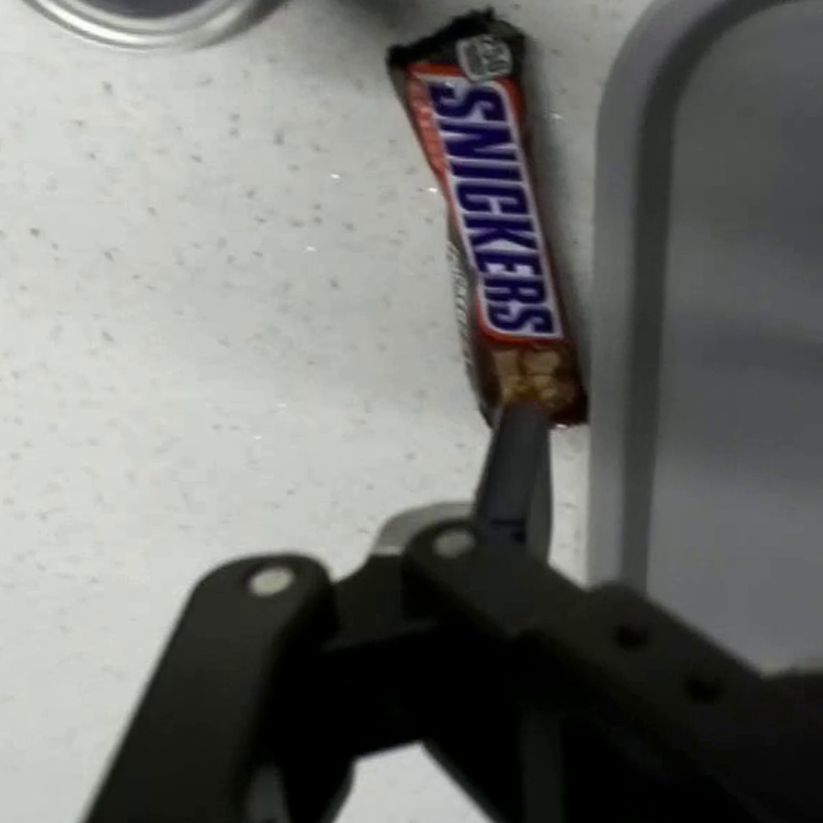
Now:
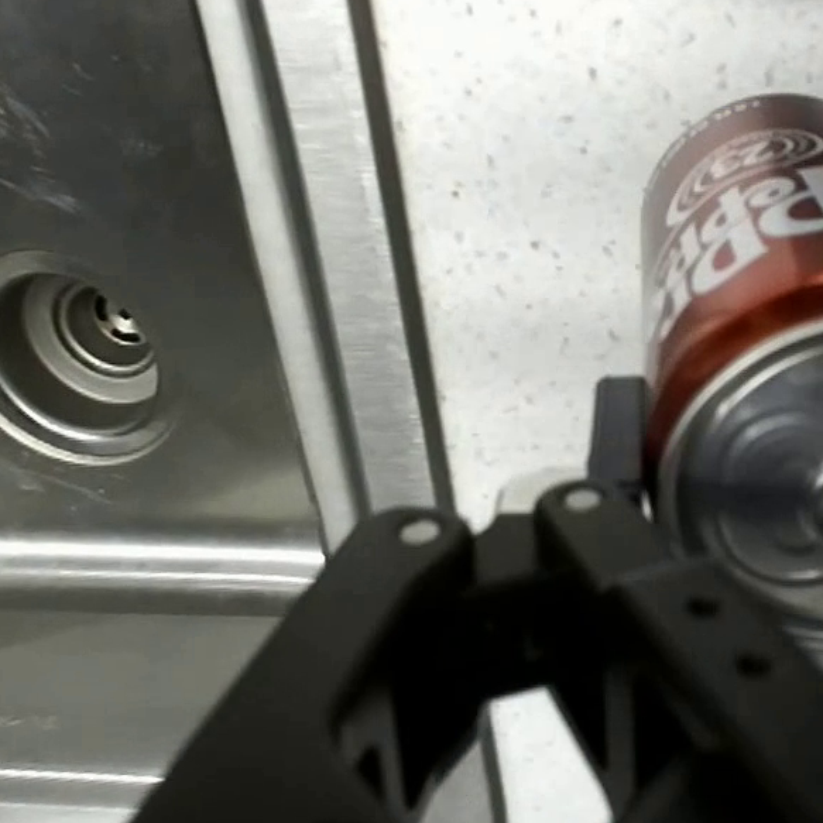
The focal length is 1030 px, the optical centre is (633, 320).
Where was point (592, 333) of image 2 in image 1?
[85, 327]
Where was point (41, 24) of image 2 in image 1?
out of view
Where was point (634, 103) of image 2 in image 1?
[147, 126]
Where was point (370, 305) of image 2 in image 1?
out of view
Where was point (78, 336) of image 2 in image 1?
out of view
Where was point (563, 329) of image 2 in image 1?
[58, 318]
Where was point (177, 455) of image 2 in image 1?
out of view
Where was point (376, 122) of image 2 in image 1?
out of view
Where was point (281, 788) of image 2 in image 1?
on the gripper
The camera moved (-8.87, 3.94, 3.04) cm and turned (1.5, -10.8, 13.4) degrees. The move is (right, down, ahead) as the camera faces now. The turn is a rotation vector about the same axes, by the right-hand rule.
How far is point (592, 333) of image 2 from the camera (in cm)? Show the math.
Same point in image 1: (85, 327)
Lens distortion: small
Corrected for the turn = (85, 327) rotated by (-1.5, 10.8, -13.4) degrees = (329, 448)
Parallax in x = 329 − 592 = -263 px
Pixels from centre = 329 − 633 = -304 px
Depth = (focal length × move right − pixels from centre × move ahead) / parallax = (1030 × (-8.87) − (-304) × 3.04) / (-263) = (-9136.1 − (-924.16)) / (-263) = -8211.94 / (-263) = 31.2 cm
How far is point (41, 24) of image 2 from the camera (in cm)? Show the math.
Same point in image 1: out of view, so can't triangulate
Depth by eye ≈ 42.3 cm
